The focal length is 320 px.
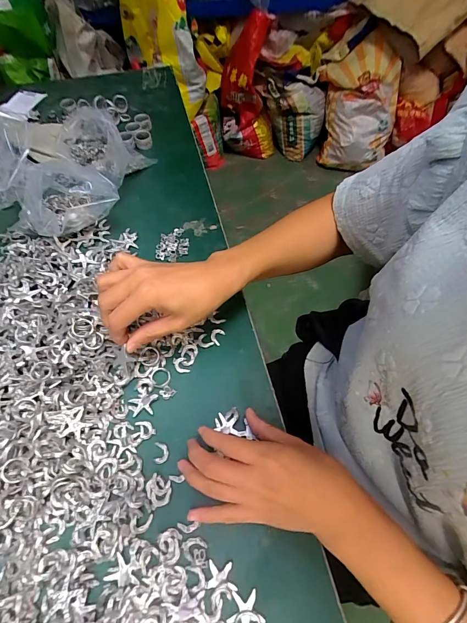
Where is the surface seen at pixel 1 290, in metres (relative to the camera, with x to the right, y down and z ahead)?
(-0.259, -0.024, 0.359)

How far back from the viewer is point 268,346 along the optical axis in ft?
3.799

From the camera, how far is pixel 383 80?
139.8cm

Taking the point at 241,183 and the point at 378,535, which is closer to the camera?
the point at 378,535

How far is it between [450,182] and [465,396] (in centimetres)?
15.3

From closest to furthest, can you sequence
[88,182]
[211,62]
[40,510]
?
1. [40,510]
2. [88,182]
3. [211,62]

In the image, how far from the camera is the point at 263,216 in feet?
4.905

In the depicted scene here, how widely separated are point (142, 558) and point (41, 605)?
7.9 centimetres

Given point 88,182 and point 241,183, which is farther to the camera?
point 241,183

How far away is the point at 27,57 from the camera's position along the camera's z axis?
1187mm

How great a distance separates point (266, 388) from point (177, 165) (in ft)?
1.252

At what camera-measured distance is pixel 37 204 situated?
0.384 meters

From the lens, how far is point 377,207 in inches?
12.56

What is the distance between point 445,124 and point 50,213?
41.2 centimetres

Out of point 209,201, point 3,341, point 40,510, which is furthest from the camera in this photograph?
point 209,201

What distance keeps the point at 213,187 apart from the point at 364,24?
93.2 centimetres

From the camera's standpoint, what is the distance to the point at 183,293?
27.9cm

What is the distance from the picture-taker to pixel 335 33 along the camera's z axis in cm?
145.8

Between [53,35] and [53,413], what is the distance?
152.2cm

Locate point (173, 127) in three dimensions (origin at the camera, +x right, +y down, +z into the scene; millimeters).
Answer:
(-105, -324, 565)

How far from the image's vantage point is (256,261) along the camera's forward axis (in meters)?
0.319

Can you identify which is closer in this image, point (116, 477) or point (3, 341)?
point (116, 477)

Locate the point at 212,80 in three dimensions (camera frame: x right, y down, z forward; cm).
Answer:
(-9.4, -105.3, 146.3)
